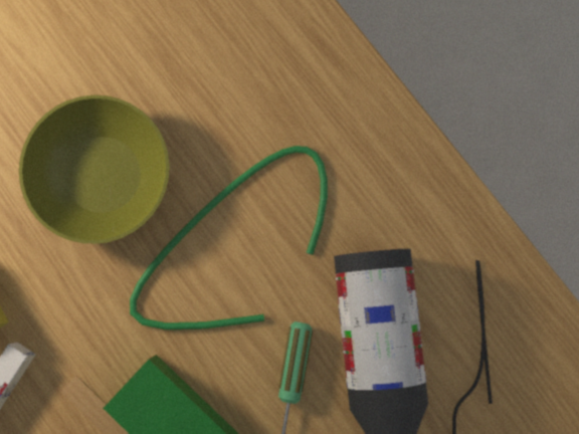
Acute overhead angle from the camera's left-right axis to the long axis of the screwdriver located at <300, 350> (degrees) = 80
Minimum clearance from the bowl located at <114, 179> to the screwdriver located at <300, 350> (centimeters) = 15.1
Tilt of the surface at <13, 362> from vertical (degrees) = 90
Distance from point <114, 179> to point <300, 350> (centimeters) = 22.0
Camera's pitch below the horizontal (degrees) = 84
